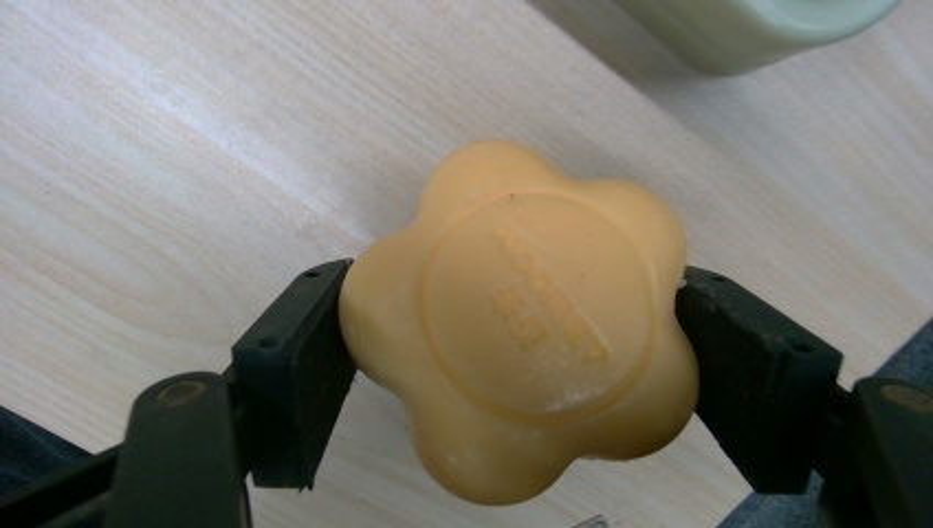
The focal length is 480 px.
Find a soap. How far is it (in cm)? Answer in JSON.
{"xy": [509, 322], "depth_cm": 7.1}
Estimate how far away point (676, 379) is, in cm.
7.5
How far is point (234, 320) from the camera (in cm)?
14.2
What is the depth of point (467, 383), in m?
0.07
